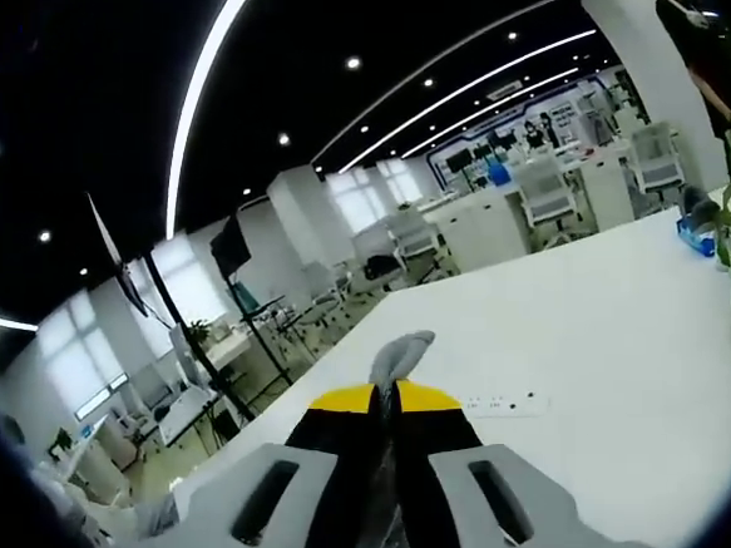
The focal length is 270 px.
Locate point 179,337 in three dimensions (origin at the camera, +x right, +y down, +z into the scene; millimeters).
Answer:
(-635, 222, 730)

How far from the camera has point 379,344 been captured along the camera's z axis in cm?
79.8

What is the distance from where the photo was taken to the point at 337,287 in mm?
3748

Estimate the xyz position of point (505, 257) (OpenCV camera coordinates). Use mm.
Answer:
(1397, -156, 2395)

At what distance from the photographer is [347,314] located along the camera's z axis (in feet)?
12.997

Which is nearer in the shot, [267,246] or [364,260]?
[364,260]

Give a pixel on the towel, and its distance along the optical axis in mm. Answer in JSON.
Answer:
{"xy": [398, 347], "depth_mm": 138}

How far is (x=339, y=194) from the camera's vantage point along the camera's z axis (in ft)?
17.969

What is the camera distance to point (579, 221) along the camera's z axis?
6.114 ft

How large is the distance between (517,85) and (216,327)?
705.2cm

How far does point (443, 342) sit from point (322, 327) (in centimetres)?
315.9

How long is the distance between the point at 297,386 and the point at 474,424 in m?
0.600

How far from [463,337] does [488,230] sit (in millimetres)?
2138

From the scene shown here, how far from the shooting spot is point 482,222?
2.415 m

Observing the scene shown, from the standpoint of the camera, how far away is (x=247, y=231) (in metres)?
4.798

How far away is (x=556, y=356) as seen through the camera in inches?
14.05

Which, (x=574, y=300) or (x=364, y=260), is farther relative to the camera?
(x=364, y=260)

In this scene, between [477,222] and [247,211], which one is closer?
[477,222]
